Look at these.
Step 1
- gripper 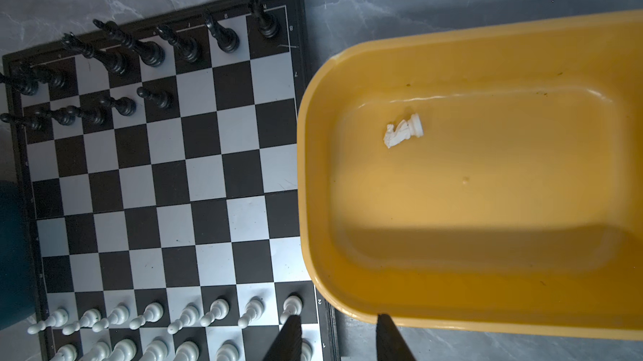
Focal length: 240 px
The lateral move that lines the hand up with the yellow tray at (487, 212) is 4.9in right.
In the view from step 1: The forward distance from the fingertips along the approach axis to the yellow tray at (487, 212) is 4.2in.
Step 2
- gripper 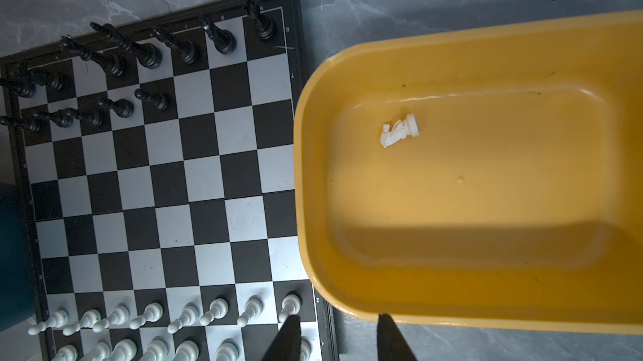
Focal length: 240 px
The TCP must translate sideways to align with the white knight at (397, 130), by 2.0in right.
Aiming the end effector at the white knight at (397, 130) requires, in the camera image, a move up.
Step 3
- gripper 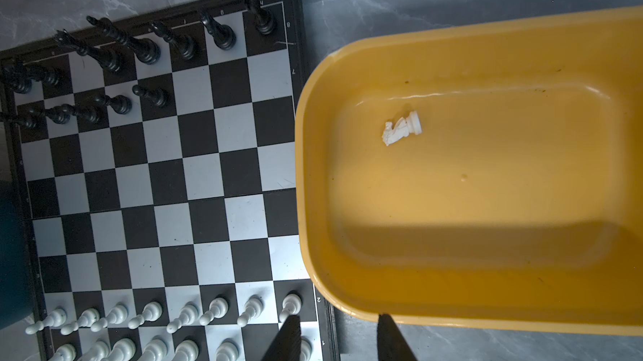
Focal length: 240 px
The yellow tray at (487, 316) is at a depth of 5.6in.
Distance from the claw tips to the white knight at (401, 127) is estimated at 5.8in.
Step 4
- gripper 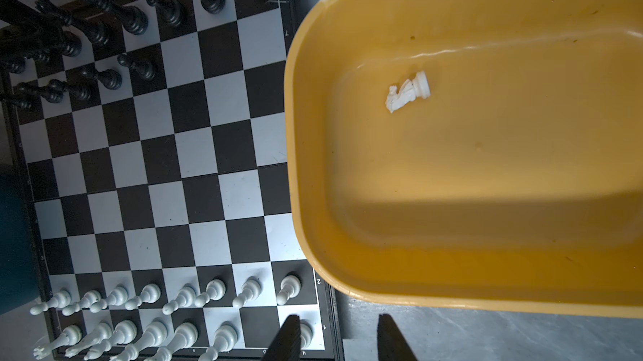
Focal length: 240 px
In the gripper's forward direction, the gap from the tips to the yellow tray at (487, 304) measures 0.9in.
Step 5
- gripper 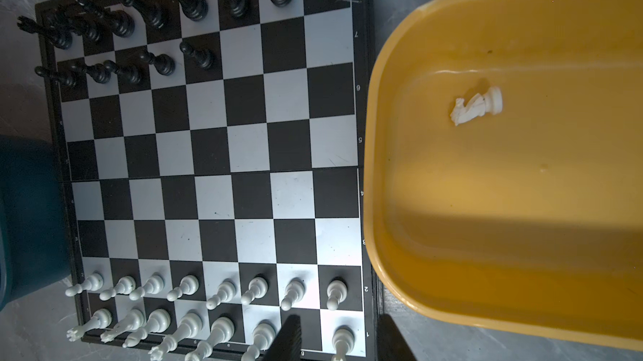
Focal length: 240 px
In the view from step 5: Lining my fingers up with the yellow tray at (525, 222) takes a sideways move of 5.5in right.
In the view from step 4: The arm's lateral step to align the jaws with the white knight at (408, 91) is 2.1in right.
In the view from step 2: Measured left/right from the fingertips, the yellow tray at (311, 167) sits 0.7in left.
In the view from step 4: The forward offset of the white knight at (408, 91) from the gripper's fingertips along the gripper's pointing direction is 4.8in.
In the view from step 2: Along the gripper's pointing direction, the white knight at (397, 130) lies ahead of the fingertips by 5.3in.
